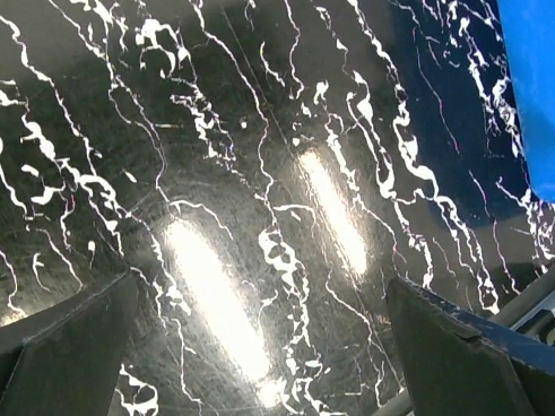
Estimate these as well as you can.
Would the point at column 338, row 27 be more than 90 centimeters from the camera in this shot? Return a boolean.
False
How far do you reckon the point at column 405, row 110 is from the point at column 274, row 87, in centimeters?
Estimated: 13.7 centimeters.
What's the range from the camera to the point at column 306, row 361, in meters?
About 0.381 meters.
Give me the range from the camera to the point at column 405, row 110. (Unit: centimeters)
43.6 centimeters or so.
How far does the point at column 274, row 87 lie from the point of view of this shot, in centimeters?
38.5 centimeters or so.
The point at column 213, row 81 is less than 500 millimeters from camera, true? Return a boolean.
True
